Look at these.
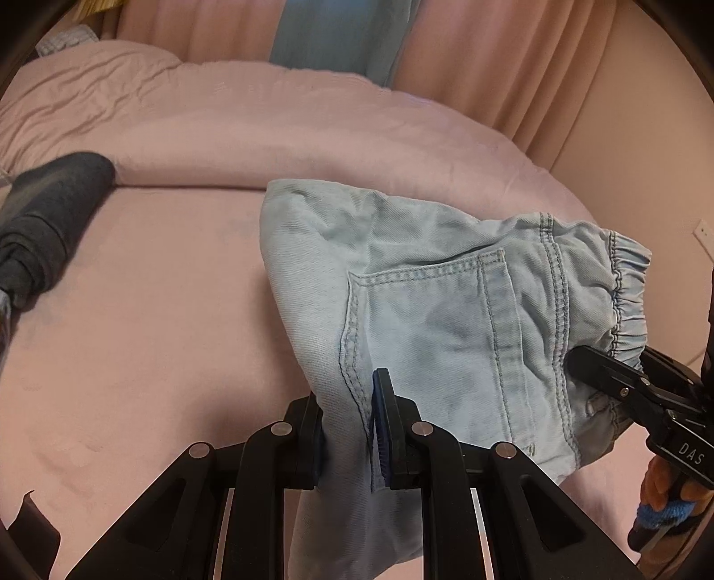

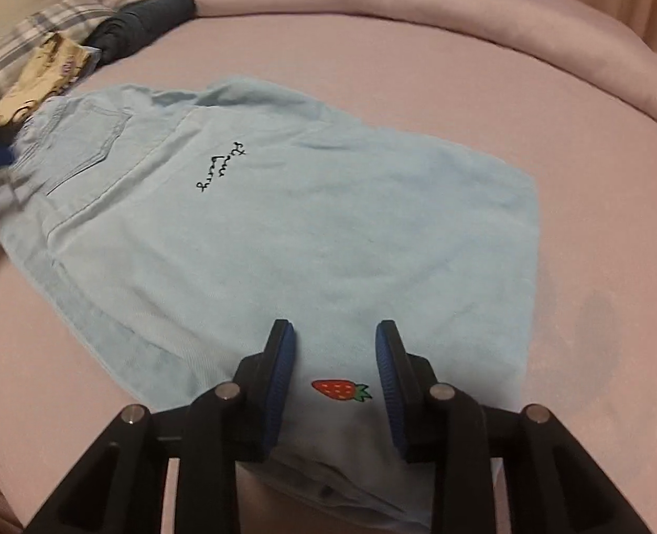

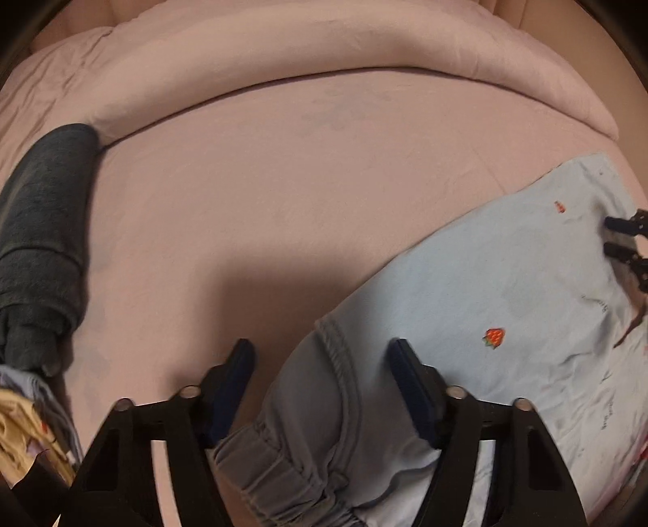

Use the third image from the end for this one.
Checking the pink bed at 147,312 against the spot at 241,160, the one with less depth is the pink bed at 147,312.
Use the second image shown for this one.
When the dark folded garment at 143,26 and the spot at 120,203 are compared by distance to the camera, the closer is the spot at 120,203.
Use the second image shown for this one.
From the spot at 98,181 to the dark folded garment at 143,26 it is 44.1 cm.
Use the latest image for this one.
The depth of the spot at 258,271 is 12.3 cm.
